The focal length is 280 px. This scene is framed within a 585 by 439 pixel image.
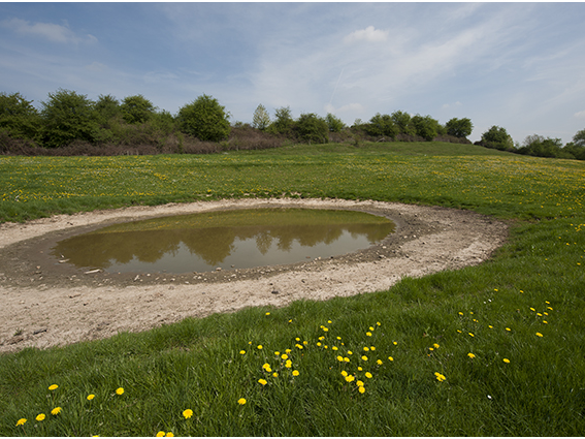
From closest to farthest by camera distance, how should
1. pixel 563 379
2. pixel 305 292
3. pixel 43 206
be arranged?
pixel 563 379 < pixel 305 292 < pixel 43 206

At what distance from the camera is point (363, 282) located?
23.1ft

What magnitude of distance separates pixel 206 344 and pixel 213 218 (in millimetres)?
11937

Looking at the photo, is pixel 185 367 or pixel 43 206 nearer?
pixel 185 367

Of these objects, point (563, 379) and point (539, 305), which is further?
point (539, 305)

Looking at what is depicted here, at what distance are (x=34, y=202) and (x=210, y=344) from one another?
17.4 m

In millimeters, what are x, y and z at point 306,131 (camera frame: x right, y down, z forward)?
(3684, -21883, 70743)

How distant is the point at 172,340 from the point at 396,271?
579 cm

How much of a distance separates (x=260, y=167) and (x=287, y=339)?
2793 cm

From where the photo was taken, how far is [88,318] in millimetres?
5818

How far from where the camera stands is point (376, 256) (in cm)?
896

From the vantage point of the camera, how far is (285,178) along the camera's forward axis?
26.2 m

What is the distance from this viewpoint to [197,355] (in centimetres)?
336

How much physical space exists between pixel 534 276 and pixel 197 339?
257 inches

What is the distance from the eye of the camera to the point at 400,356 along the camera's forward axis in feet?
10.5

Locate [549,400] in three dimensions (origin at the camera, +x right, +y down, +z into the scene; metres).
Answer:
(2.30, 1.62, 2.49)

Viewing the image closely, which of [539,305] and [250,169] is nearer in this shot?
[539,305]

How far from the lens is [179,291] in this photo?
6.89m

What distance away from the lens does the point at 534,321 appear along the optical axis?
12.6ft

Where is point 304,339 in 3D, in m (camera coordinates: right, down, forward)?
(0.16, 1.52, 3.60)

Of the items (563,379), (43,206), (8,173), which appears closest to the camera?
(563,379)

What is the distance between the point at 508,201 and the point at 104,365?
64.7 feet

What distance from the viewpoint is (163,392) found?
2772 millimetres
